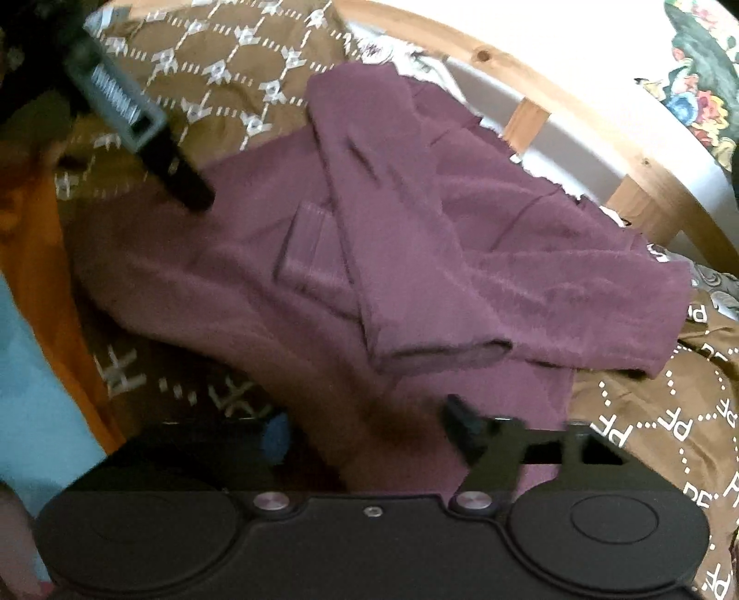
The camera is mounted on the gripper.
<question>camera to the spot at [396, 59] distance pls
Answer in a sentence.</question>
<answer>By my estimate, the spot at [396, 59] is 16.2 in from the camera.</answer>
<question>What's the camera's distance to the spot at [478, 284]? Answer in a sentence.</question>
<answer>Measured from the camera, the spot at [478, 284] is 10.4 in away.</answer>
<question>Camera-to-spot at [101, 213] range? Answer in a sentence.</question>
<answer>From the lens, the spot at [101, 213] is about 7.0 in away.</answer>
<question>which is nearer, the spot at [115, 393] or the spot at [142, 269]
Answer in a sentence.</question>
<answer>Of the spot at [115, 393] and the spot at [142, 269], the camera is closer to the spot at [115, 393].</answer>
